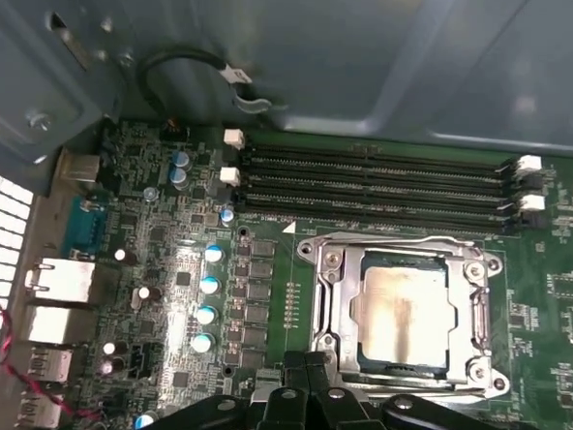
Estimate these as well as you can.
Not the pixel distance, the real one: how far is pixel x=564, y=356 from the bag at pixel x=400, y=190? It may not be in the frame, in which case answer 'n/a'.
n/a
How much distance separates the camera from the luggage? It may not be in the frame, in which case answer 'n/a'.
n/a
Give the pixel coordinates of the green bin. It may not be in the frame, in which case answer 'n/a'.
n/a
Depth to the cpu, please. It may not be in the frame, in which case answer 'n/a'.
about 0.177m
